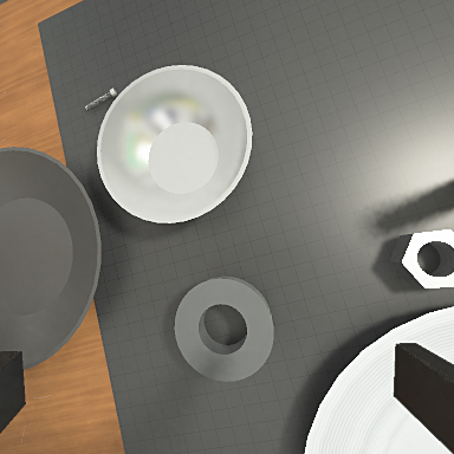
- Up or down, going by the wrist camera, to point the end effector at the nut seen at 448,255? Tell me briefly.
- Shift up.
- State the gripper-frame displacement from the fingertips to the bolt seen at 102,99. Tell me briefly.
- That's 3.3 inches to the left, 5.5 inches up and 6.5 inches forward.
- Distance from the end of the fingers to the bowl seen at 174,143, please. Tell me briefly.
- 6.8 inches, roughly.
